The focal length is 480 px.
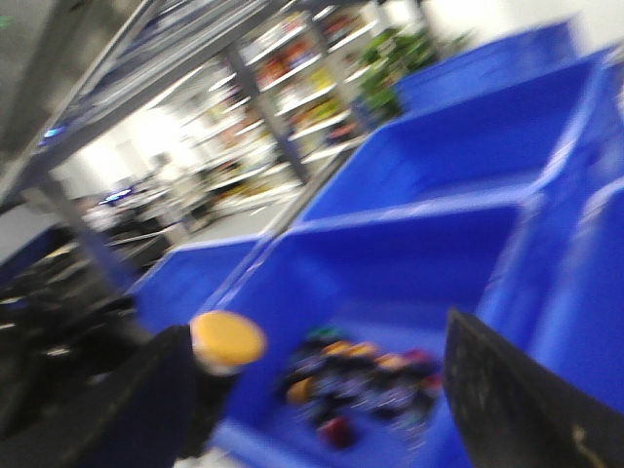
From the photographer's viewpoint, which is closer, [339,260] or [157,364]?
[157,364]

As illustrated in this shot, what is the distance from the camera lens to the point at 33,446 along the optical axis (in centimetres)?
6.8

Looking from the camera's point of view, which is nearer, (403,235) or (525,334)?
(525,334)

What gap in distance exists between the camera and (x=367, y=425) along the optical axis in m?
0.575

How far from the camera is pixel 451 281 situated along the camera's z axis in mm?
607

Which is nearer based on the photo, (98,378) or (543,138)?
(98,378)

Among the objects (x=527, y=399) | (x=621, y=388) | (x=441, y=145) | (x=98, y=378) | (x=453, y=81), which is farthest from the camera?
(x=453, y=81)

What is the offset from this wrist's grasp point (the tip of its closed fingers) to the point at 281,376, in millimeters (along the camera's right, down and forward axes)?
(-44, 194, 590)

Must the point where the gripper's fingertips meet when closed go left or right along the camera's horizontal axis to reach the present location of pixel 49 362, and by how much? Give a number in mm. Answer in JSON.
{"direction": "left", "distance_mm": 133}

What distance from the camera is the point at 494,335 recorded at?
100 millimetres

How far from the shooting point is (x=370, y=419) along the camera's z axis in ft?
1.896

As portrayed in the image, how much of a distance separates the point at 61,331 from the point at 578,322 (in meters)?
0.324

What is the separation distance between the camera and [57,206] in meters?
1.009

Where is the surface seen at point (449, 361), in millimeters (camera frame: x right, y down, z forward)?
(33, 32, 112)

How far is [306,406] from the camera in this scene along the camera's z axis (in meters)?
0.626

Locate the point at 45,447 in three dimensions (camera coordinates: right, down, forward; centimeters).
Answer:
(-3.7, 3.1, 6.8)

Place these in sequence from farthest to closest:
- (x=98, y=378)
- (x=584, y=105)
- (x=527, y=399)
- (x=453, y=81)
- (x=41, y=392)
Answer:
(x=453, y=81), (x=584, y=105), (x=98, y=378), (x=41, y=392), (x=527, y=399)

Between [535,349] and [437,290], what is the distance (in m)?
0.317

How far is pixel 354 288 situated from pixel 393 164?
29.3cm

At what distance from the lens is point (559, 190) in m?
0.461

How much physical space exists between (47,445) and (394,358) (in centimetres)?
55.7

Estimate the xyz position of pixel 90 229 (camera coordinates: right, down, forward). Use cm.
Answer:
(-47.2, 1.4, 104.3)

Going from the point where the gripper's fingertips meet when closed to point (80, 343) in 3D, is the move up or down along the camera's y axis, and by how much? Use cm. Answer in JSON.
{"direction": "down", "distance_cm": 3.4}

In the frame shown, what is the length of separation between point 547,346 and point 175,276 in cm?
91.3

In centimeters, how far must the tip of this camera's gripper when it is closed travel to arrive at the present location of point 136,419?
4.7

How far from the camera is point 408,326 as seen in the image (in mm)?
667

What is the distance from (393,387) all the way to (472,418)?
486 millimetres
